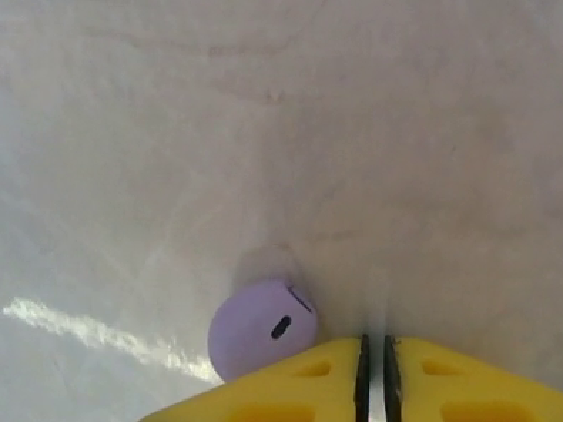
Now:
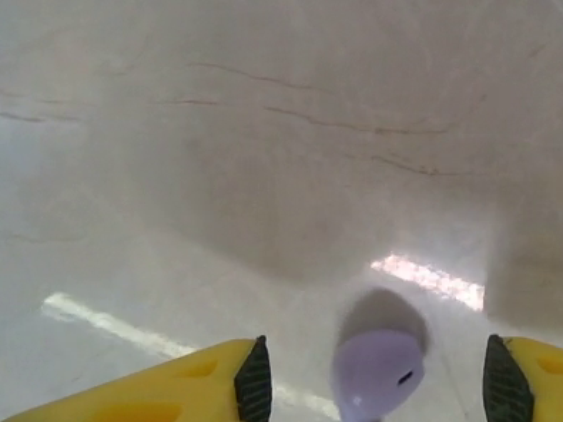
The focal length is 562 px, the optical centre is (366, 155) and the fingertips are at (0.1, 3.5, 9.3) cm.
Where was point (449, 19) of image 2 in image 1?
out of view
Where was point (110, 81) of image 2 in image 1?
out of view
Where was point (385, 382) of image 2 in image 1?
[260, 338]
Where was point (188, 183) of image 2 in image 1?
[9, 129]
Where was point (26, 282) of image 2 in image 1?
out of view
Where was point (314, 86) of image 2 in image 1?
out of view
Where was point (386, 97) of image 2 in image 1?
[215, 8]
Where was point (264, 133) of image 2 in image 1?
[83, 61]
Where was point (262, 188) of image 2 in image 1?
[92, 131]
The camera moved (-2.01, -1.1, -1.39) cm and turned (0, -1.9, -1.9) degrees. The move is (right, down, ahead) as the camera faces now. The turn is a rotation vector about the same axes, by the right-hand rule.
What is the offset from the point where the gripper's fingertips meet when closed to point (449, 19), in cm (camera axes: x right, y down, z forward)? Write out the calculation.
In image 1: out of view, so can't triangulate
Depth by eye ≈ 8.2 cm
Right of the camera = (x − centre x) × depth / focal length = (449 − 366) × 8.2 / 562 = 1.2 cm
Down from the camera = (y − centre y) × depth / focal length = (19 − 155) × 8.2 / 562 = -2.0 cm
From the fingertips = (right, down, depth) − fingertips = (1.2, -2.0, 8.2) − (0.1, 3.5, 9.3) = (1.1, -5.5, -1.1) cm
Is that point where the fingertips would close? no
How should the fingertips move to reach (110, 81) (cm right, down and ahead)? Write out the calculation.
In image 1: out of view, so can't triangulate
Depth by eye ≈ 9.7 cm
Right of the camera = (x − centre x) × depth / focal length = (110 − 366) × 9.7 / 562 = -4.4 cm
Down from the camera = (y − centre y) × depth / focal length = (81 − 155) × 9.7 / 562 = -1.3 cm
From the fingertips = (right, down, depth) − fingertips = (-4.4, -1.3, 9.7) − (0.1, 3.5, 9.3) = (-4.5, -4.8, 0.4) cm
Is that point where the fingertips would close? no
